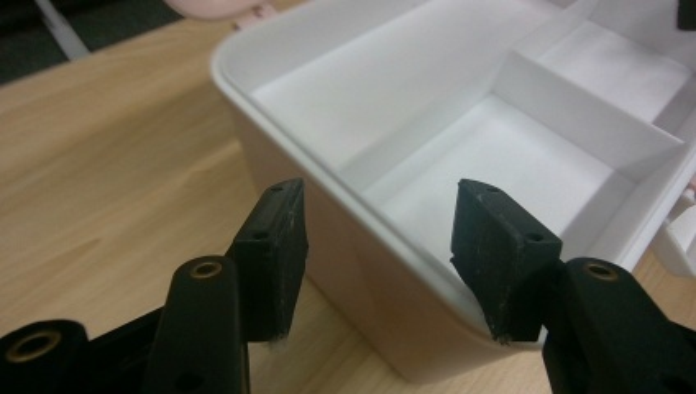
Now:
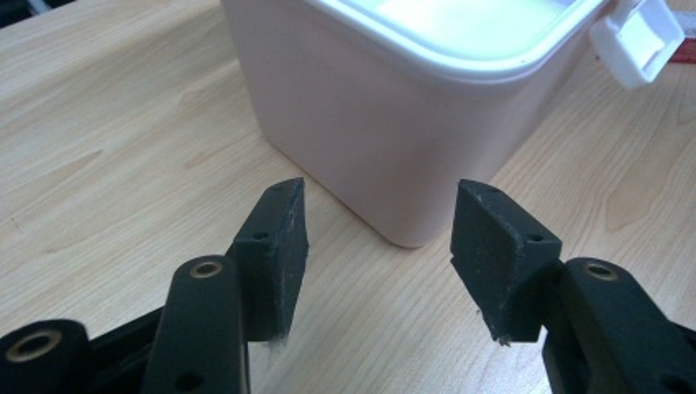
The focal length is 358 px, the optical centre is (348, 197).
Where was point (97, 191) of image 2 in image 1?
[92, 289]
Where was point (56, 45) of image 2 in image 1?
[63, 107]
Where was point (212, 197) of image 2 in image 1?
hidden
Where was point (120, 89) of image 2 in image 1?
[124, 164]
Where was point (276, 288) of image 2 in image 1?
on the gripper
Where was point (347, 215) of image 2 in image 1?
[354, 334]
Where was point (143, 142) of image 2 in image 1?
[145, 230]
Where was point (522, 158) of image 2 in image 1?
hidden
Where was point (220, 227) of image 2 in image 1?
hidden
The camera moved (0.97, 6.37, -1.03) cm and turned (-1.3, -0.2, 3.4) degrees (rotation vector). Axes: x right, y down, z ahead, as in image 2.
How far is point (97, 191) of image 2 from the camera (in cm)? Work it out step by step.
In image 1: (92, 289)
Lens distortion: small
With the camera's turn undone = (92, 289) rotated by (1.3, 0.2, -3.4) degrees = (101, 295)
Disparity in y = 295 − 191 = 104 px
Pixels from centre = 295 − 197 = 98 px
Depth = (focal length × move down − pixels from centre × move ahead) / disparity = (358 × 6.37 − 98 × (-1.03)) / 104 = (2280.46 − (-100.94)) / 104 = 2381.4 / 104 = 22.9 cm
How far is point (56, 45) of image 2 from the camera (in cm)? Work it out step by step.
In image 1: (63, 107)
Lens distortion: small
With the camera's turn undone = (63, 107) rotated by (1.3, 0.2, -3.4) degrees = (58, 116)
Disparity in y = 116 − 45 = 71 px
Pixels from centre = 116 − 197 = -81 px
Depth = (focal length × move down − pixels from centre × move ahead) / disparity = (358 × 6.37 − (-81) × (-1.03)) / 71 = (2280.46 − 83.43) / 71 = 2197.03 / 71 = 30.9 cm
